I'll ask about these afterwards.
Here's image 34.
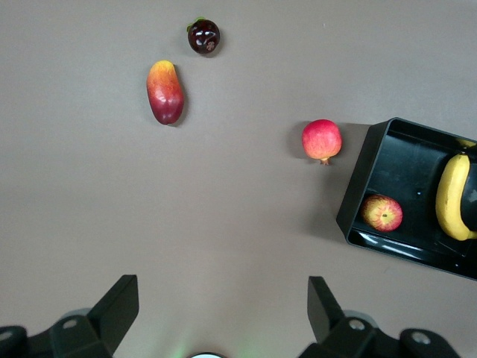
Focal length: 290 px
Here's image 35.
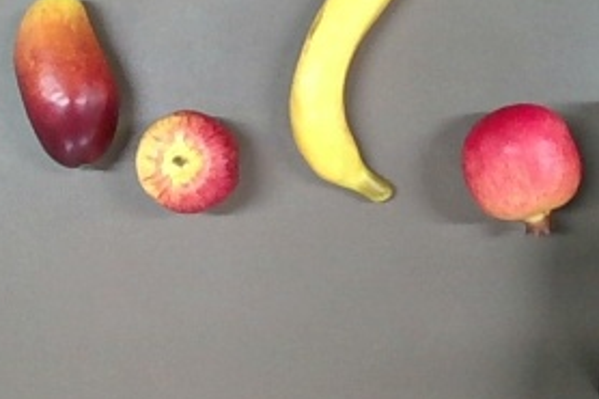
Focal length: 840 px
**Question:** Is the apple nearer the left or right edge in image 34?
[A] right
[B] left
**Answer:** [A]

